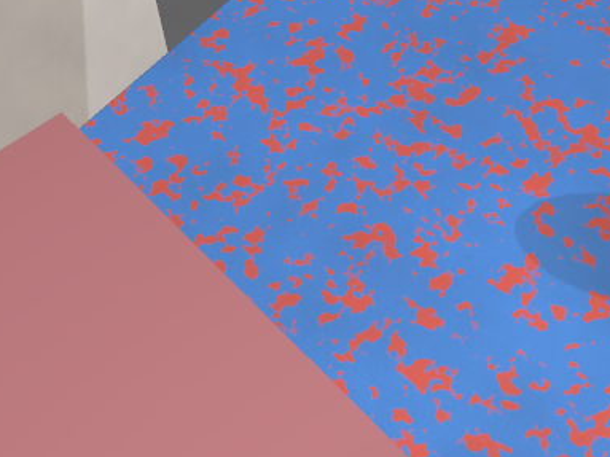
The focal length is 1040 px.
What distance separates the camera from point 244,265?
0.35m

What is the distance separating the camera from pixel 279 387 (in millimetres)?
324

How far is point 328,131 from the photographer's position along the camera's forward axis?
0.38 metres

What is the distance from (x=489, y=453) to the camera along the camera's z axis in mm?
308

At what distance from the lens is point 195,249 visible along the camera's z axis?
1.167 feet

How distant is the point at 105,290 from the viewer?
0.35 m

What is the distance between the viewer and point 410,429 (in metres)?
0.31
